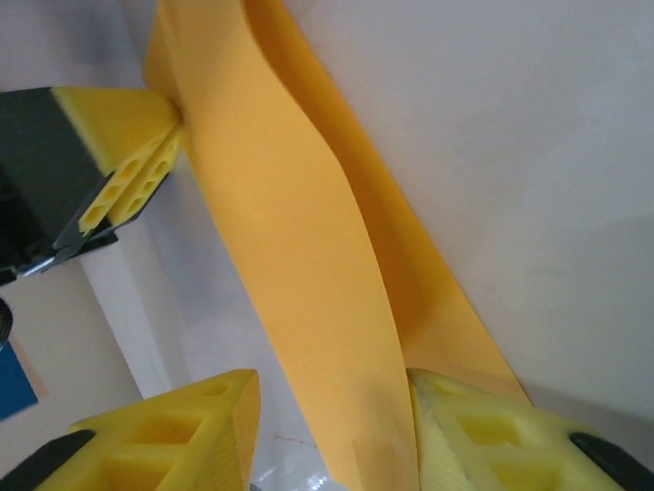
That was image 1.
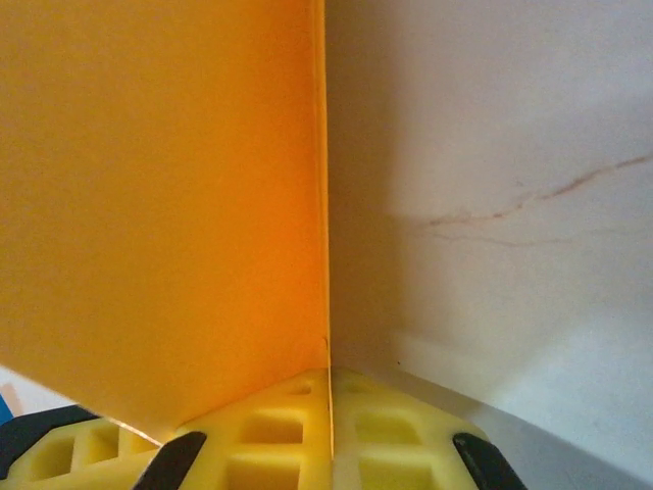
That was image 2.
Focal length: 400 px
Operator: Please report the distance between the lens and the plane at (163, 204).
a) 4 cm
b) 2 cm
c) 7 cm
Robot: c
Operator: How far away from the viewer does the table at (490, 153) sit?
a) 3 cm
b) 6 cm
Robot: b
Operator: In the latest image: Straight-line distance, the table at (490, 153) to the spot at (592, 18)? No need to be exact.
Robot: 2 cm
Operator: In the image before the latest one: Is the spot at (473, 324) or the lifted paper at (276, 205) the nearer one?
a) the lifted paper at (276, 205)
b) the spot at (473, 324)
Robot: b
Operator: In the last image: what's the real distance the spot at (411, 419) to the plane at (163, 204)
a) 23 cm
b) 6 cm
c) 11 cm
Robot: b
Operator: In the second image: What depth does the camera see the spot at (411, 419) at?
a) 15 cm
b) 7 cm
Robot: b
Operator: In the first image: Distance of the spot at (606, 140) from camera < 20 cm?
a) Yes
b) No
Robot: a
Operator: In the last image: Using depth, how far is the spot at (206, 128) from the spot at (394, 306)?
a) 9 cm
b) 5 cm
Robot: b
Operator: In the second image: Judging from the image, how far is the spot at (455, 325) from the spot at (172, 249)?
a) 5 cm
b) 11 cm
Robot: a
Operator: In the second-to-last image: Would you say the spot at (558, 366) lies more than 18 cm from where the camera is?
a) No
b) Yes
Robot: a
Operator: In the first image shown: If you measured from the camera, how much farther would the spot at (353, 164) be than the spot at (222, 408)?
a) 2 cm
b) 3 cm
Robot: b
